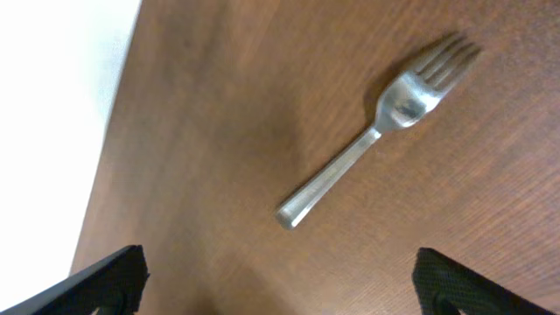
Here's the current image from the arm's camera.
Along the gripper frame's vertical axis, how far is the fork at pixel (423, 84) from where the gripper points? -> up: 0.041 m
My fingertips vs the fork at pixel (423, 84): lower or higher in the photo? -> lower
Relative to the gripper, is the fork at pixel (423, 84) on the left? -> no
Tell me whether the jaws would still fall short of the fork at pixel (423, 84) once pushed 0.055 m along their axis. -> yes
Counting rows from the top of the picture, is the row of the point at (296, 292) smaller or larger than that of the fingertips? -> larger
